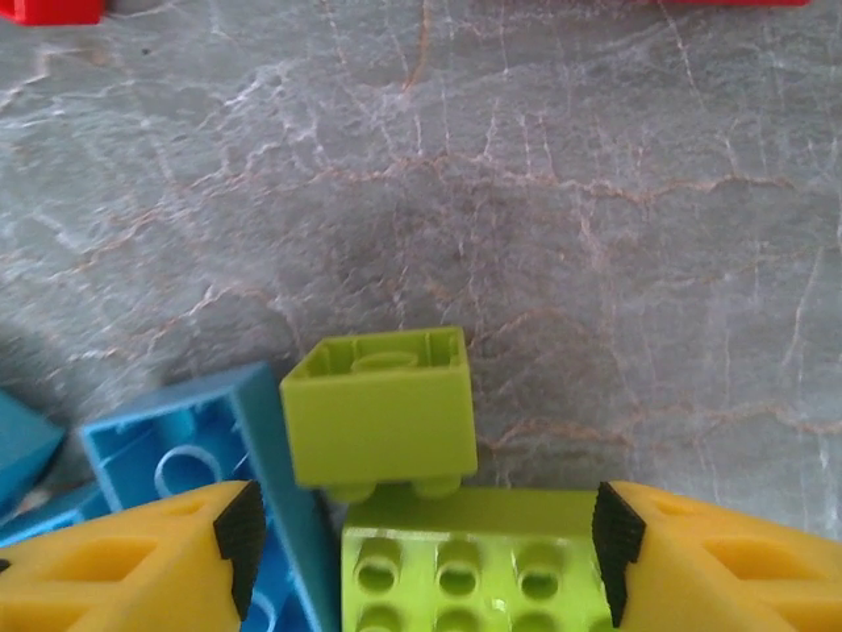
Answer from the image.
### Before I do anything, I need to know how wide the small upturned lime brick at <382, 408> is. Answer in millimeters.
31 mm.

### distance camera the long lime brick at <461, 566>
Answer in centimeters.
10.1 cm.

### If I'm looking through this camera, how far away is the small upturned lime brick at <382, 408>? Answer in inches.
3.4 in.

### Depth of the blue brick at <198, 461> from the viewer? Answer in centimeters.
10.3 cm.

